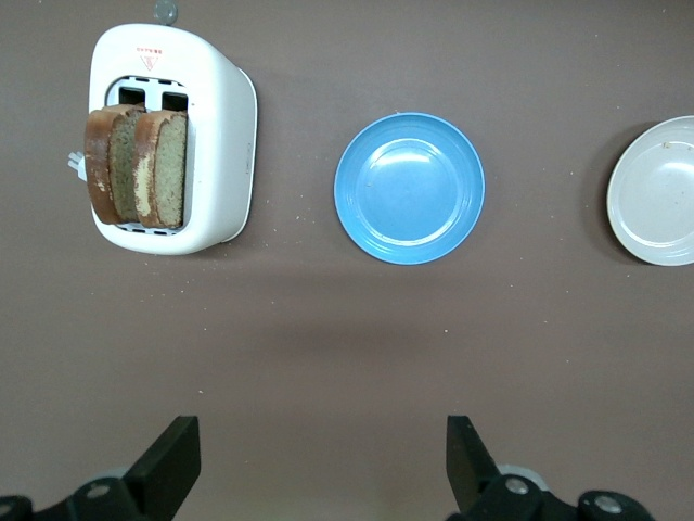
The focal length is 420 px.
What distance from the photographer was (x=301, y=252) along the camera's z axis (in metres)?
0.596

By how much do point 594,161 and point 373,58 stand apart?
0.332 m

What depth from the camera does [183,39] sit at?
0.395 m

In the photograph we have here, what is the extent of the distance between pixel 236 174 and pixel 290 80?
159 mm

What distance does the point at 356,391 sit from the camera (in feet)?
2.093

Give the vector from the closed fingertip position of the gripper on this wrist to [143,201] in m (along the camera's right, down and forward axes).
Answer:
(-0.168, -0.118, 0.196)

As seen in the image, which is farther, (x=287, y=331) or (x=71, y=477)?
(x=71, y=477)

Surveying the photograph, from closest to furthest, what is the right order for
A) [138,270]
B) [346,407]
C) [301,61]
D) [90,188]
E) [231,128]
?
[90,188], [231,128], [301,61], [138,270], [346,407]

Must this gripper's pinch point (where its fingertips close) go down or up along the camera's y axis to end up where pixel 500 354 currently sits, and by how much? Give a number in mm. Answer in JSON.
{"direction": "down", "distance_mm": 71}

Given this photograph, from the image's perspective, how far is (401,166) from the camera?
566 millimetres

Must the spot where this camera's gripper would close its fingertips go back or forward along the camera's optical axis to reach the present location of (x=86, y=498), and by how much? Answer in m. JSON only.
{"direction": "back", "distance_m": 0.065}

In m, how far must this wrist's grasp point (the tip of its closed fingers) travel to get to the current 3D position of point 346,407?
0.503

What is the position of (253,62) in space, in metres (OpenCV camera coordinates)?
(-0.127, -0.265, 0.545)

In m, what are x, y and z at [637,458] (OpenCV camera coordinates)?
(0.456, 0.308, 0.664)

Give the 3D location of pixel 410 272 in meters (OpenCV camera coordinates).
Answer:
(0.085, 0.011, 0.603)

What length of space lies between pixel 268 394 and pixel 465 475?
0.555m

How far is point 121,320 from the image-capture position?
0.615m

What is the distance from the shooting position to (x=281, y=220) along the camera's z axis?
0.587 m

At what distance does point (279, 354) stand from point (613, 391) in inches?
20.25

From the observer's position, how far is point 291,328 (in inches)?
24.33

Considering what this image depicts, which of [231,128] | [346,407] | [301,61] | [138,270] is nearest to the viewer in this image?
[231,128]

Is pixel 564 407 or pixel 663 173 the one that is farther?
pixel 564 407

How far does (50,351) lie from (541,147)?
0.768 metres

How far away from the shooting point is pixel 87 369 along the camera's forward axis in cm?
62.9

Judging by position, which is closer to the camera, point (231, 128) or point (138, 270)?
point (231, 128)

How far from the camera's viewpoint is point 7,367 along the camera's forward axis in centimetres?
62.8

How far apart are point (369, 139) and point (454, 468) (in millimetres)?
474
